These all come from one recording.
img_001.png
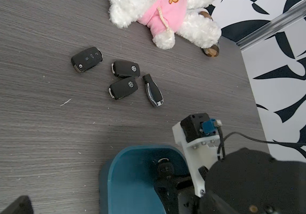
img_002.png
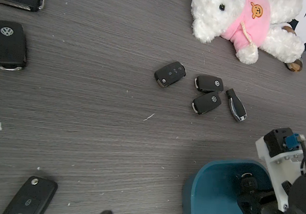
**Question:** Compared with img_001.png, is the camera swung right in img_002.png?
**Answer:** no

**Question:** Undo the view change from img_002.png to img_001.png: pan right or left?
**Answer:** left

